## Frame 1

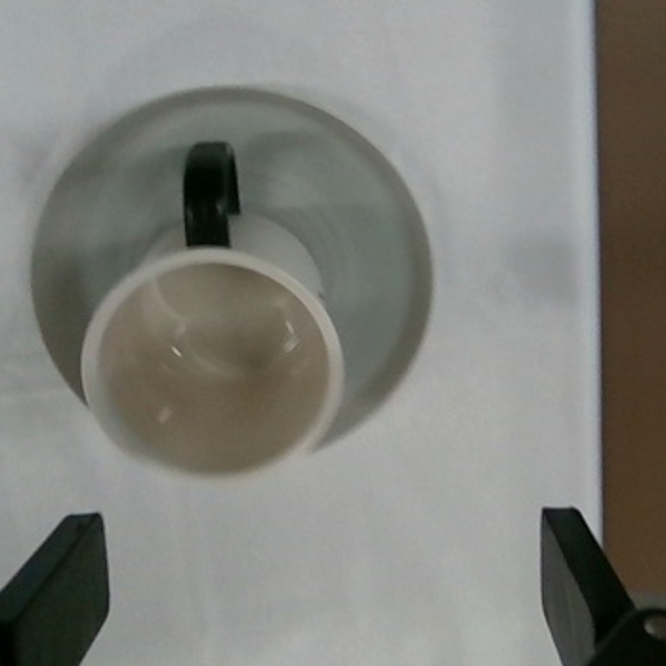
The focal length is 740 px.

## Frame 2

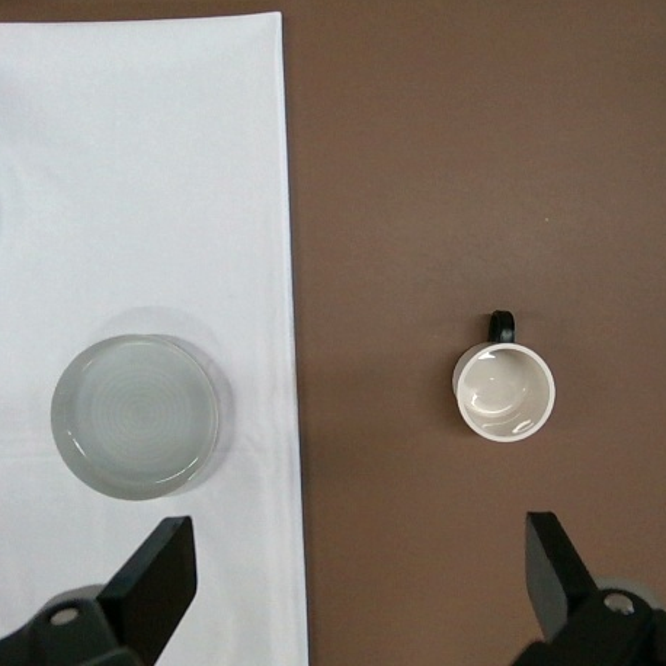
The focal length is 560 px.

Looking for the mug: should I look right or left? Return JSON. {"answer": "right"}
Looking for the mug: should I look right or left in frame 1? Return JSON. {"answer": "left"}
